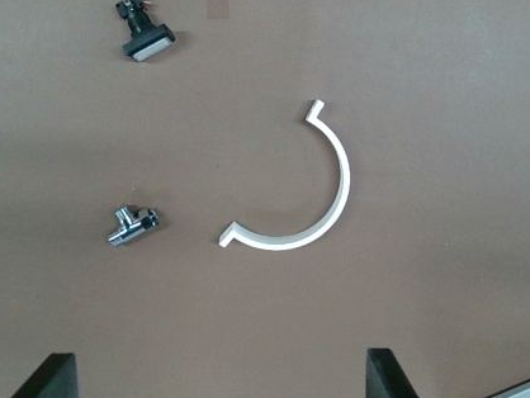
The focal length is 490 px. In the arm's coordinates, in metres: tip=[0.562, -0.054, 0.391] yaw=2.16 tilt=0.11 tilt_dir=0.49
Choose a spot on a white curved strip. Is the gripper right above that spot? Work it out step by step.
White curved strip: pixel (274, 243)
Where the gripper would land: (249, 164)
Gap right in the image ≈ 0.027 m
Gap up in the image ≈ -0.090 m
Image right, in the arm's axes = (cos(yaw), sin(yaw)) = (cos(2.16), sin(2.16)) = (-0.556, 0.831)
Image up, in the arm's axes = (-sin(yaw), cos(yaw)) = (-0.831, -0.556)
Move = gap right · image right + gap up · image up = 0.027 · (-0.556, 0.831) + (-0.090) · (-0.831, -0.556) = (0.060, 0.072) m
Target = tip + move = (0.562, -0.054) + (0.060, 0.072) = (0.622, 0.018) m
Distance to move = √(0.060² + 0.072²) = 0.094 m
Lined up (within 0.02 m)? 0.094 ≥ 0.02, so no
